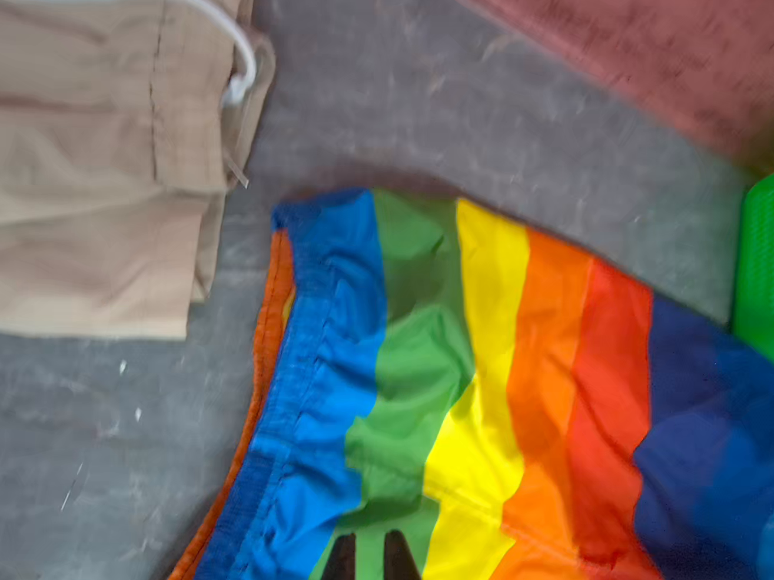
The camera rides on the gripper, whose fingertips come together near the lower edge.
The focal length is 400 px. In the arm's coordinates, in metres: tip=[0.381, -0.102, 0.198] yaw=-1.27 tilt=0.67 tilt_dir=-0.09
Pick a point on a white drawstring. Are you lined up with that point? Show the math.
White drawstring: at (251, 67)
Where the gripper would land if it went straight down: (291, 456)
Offset right in the image ≈ -0.032 m
Offset up in the image ≈ 0.217 m
Image right, in the arm's axes = (cos(yaw), sin(yaw)) = (cos(-1.27), sin(-1.27)) = (0.296, -0.955)
Image up, in the arm's axes = (-sin(yaw), cos(yaw)) = (0.955, 0.296)
Move = offset right × image right + offset up × image up = -0.032 × (0.296, -0.955) + 0.217 × (0.955, 0.296) = (0.198, 0.095) m
Goal = tip + move = (0.381, -0.102) + (0.198, 0.095) = (0.579, -0.007) m
Length of the move = √(0.198² + 0.095²) = 0.220 m
Lined up (within 0.02 m)? 0.220 ≥ 0.02, so no
